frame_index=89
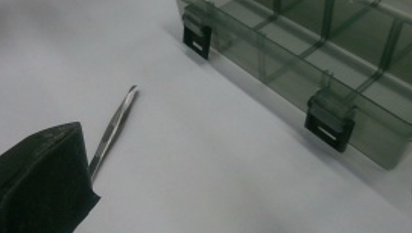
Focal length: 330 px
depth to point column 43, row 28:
31.4 centimeters
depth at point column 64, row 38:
29.7 centimeters
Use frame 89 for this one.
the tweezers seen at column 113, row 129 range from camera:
21.6 centimeters
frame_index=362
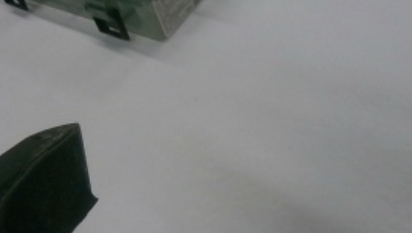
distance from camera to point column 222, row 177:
16.3 centimeters
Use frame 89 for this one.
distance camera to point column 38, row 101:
24.9 centimeters
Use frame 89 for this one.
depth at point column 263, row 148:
19.2 centimeters
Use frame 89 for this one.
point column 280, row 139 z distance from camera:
19.4 centimeters
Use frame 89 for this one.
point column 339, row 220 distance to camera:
15.7 centimeters
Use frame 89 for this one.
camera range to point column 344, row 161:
17.7 centimeters
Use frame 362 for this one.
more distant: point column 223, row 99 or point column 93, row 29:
point column 93, row 29
